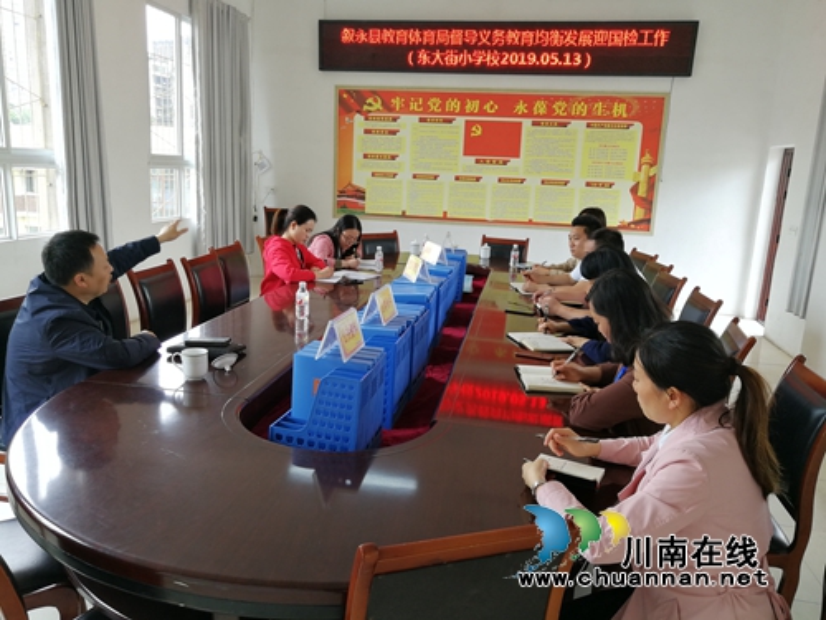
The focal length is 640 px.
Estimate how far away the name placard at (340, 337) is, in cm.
191.5
